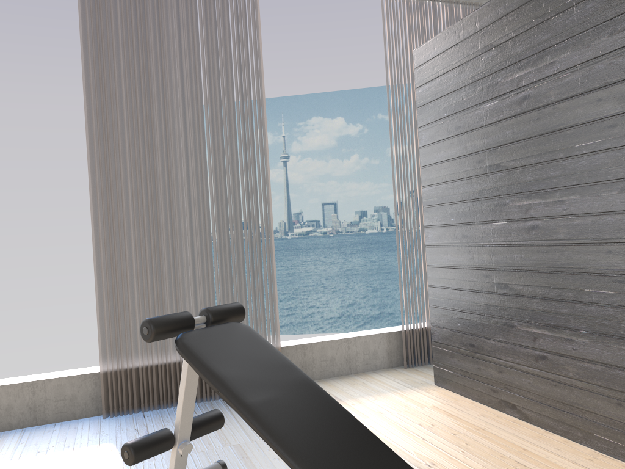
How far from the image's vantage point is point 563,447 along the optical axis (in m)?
2.37

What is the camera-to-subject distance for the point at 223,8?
3546 mm

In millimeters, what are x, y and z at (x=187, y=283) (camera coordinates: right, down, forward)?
(-779, 303, 3380)

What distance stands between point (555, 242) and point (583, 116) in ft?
1.85

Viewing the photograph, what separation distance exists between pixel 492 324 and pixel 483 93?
48.4 inches

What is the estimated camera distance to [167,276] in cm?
333

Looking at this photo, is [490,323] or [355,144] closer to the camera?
[490,323]

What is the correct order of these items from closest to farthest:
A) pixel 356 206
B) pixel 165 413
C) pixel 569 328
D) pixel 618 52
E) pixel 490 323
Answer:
pixel 618 52 → pixel 569 328 → pixel 490 323 → pixel 165 413 → pixel 356 206

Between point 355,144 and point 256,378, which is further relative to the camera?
point 355,144

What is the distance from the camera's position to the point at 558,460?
2.25 metres

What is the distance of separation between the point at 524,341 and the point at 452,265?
663 mm

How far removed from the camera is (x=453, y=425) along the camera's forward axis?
272 cm

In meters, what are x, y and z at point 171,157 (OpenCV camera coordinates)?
(-0.87, -0.48, 3.37)

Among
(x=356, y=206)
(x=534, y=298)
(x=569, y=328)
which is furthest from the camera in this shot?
(x=356, y=206)

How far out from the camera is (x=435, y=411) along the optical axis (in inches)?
116

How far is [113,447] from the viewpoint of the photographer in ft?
8.88

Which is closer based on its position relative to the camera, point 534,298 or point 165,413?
point 534,298

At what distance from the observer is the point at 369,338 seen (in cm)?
390

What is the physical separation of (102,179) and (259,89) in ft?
3.81

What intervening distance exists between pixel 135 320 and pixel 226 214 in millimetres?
852

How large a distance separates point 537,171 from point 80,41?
2646mm

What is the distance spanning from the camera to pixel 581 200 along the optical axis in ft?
7.58

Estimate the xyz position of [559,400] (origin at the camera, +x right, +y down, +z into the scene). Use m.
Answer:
(1.14, 0.76, 2.49)
